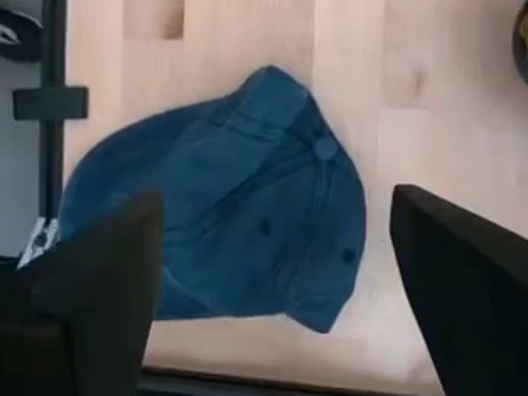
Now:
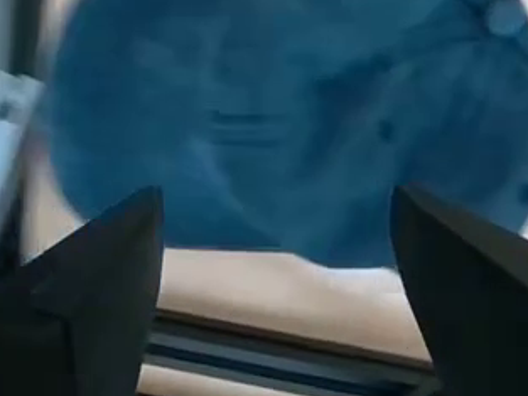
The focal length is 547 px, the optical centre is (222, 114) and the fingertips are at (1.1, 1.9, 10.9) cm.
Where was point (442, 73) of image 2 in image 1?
[298, 185]
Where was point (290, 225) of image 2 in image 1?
[207, 290]
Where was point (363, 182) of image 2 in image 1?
[251, 259]
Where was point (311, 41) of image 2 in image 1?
[200, 181]
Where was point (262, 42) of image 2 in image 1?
[173, 185]
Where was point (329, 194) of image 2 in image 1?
[229, 269]
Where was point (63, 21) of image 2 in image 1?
[67, 183]
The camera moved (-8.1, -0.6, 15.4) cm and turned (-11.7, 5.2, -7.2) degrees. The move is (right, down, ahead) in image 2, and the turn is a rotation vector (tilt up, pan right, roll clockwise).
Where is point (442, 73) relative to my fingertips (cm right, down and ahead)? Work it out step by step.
Match in image 1: (298, 185)
Lens distortion: small
Corrected for the turn = (298, 185) rotated by (11.7, -5.2, 7.2) degrees = (245, 79)
Disparity in x = 245 - 442 = -197 px
Pixels from centre = 245 - 222 = 23 px
Depth = (focal length * move right - pixels from centre * move ahead) / disparity = (547 * (-8.1) - 23 * 15.4) / (-197) = (-4430.7 - 354.2) / (-197) = -4784.9 / (-197) = 24.3 cm
Right of the camera = (x - centre x) * depth / focal length = (442 - 222) * 24.3 / 547 = 9.8 cm
Down from the camera = (y - centre y) * depth / focal length = (73 - 114) * 24.3 / 547 = -1.8 cm
Offset = (right, down, depth) - fingertips = (9.8, -1.8, 24.3) - (1.1, 1.9, 10.9) = (8.7, -3.7, 13.4) cm
Between the fingers? no
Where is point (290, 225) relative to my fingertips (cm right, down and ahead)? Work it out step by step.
Match in image 1: (207, 290)
Lens distortion: small
Corrected for the turn = (207, 290) rotated by (11.7, -5.2, 7.2) degrees = (144, 168)
Disparity in x = 144 - 290 = -146 px
Pixels from centre = 144 - 222 = -78 px
Depth = (focal length * move right - pixels from centre * move ahead) / disparity = (547 * (-8.1) - (-78) * 15.4) / (-146) = (-4430.7 - (-1201.2)) / (-146) = -3229.5 / (-146) = 22.1 cm
Right of the camera = (x - centre x) * depth / focal length = (290 - 222) * 22.1 / 547 = 2.7 cm
Down from the camera = (y - centre y) * depth / focal length = (225 - 114) * 22.1 / 547 = 4.5 cm
Offset = (right, down, depth) - fingertips = (2.7, 4.5, 22.1) - (1.1, 1.9, 10.9) = (1.6, 2.6, 11.2) cm
Between the fingers? no
